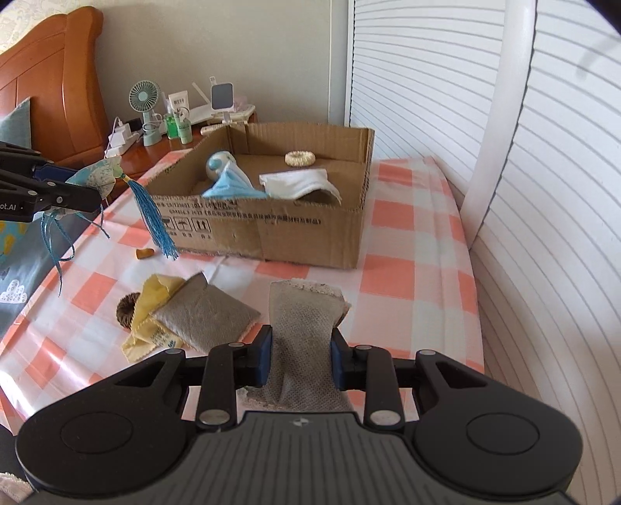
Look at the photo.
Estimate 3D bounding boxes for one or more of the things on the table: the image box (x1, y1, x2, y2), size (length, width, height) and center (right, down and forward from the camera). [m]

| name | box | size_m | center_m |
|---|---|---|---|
| yellow cloth | [121, 274, 185, 362] | [0.085, 0.046, 0.056] | [-0.148, 0.058, 0.227] |

